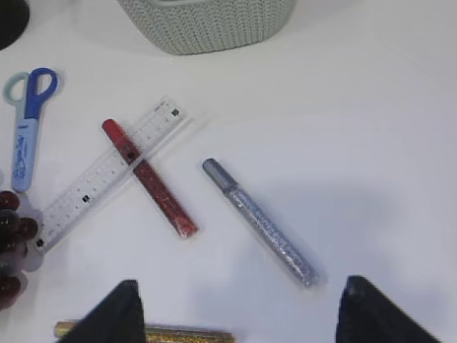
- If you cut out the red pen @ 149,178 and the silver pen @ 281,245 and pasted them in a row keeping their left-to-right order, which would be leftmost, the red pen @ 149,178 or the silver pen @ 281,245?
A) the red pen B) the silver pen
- A) the red pen
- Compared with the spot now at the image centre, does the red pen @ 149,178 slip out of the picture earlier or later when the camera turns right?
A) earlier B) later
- A) earlier
